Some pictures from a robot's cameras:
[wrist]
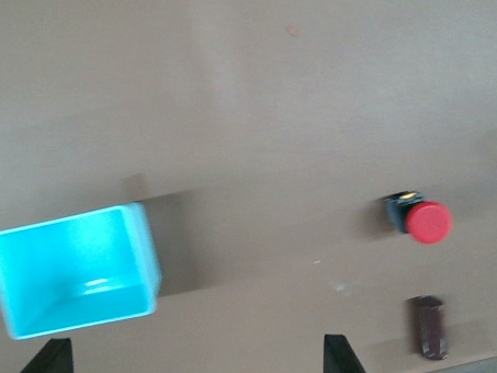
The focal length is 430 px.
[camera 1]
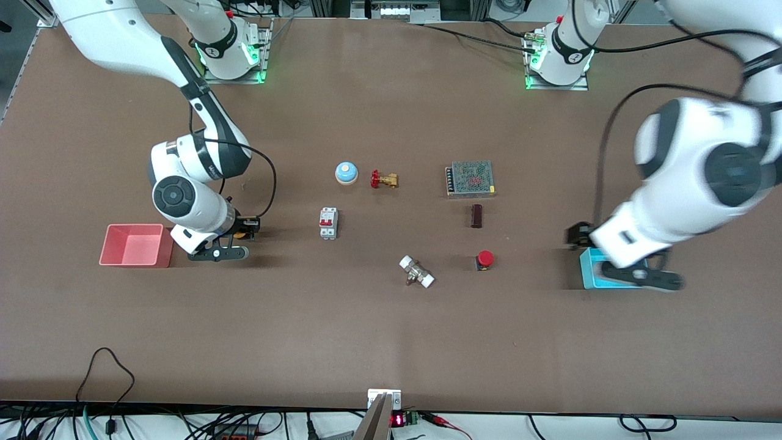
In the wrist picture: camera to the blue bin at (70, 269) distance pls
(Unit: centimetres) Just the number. 47.6
